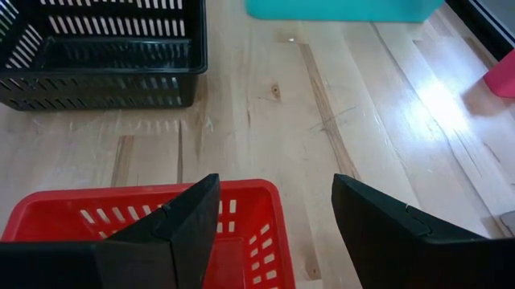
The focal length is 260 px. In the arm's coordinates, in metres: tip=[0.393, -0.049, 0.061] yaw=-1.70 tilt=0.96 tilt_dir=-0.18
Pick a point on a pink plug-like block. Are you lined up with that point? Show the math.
Pink plug-like block: at (500, 77)
Going straight down, the gripper lands at: (275, 202)
Gap right in the image ≈ 0.247 m
Gap up in the image ≈ 0.162 m
Image right, in the arm's axes = (cos(yaw), sin(yaw)) = (cos(-1.70), sin(-1.70)) = (-0.129, -0.992)
Image up, in the arm's axes = (-sin(yaw), cos(yaw)) = (0.992, -0.129)
Move = gap right * image right + gap up * image up = 0.247 * (-0.129, -0.992) + 0.162 * (0.992, -0.129) = (0.129, -0.266) m
Target = tip + move = (0.393, -0.049) + (0.129, -0.266) = (0.522, -0.315) m
Length of the move = sqrt(0.129^2 + (-0.266)^2) = 0.296 m
Lined up (within 0.02 m)? 0.296 >= 0.02, so no
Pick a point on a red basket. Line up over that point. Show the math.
Red basket: at (76, 215)
Going straight down, the gripper lands at: (275, 202)
Gap right in the image ≈ -0.094 m
Gap up in the image ≈ -0.006 m
Image right, in the arm's axes = (cos(yaw), sin(yaw)) = (cos(-1.70), sin(-1.70)) = (-0.129, -0.992)
Image up, in the arm's axes = (-sin(yaw), cos(yaw)) = (0.992, -0.129)
Move = gap right * image right + gap up * image up = -0.094 * (-0.129, -0.992) + (-0.006) * (0.992, -0.129) = (0.006, 0.094) m
Target = tip + move = (0.393, -0.049) + (0.006, 0.094) = (0.399, 0.045) m
Length of the move = sqrt(0.006^2 + 0.094^2) = 0.094 m
Lined up before moving (within 0.02 m)? 0.094 >= 0.02, so no
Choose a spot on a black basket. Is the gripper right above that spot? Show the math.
Black basket: at (99, 54)
Going straight down, the gripper lands at: (275, 202)
Gap right in the image ≈ -0.150 m
Gap up in the image ≈ 0.152 m
Image right, in the arm's axes = (cos(yaw), sin(yaw)) = (cos(-1.70), sin(-1.70)) = (-0.129, -0.992)
Image up, in the arm's axes = (-sin(yaw), cos(yaw)) = (0.992, -0.129)
Move = gap right * image right + gap up * image up = -0.150 * (-0.129, -0.992) + 0.152 * (0.992, -0.129) = (0.170, 0.129) m
Target = tip + move = (0.393, -0.049) + (0.170, 0.129) = (0.563, 0.080) m
Length of the move = sqrt(0.170^2 + 0.129^2) = 0.213 m
Lined up (within 0.02 m)? 0.213 >= 0.02, so no
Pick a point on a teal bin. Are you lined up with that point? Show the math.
Teal bin: at (364, 12)
Going straight down, the gripper lands at: (275, 202)
Gap right in the image ≈ 0.120 m
Gap up in the image ≈ 0.254 m
Image right, in the arm's axes = (cos(yaw), sin(yaw)) = (cos(-1.70), sin(-1.70)) = (-0.129, -0.992)
Image up, in the arm's axes = (-sin(yaw), cos(yaw)) = (0.992, -0.129)
Move = gap right * image right + gap up * image up = 0.120 * (-0.129, -0.992) + 0.254 * (0.992, -0.129) = (0.236, -0.152) m
Target = tip + move = (0.393, -0.049) + (0.236, -0.152) = (0.629, -0.201) m
Length of the move = sqrt(0.236^2 + (-0.152)^2) = 0.281 m
Lined up (within 0.02 m)? 0.281 >= 0.02, so no
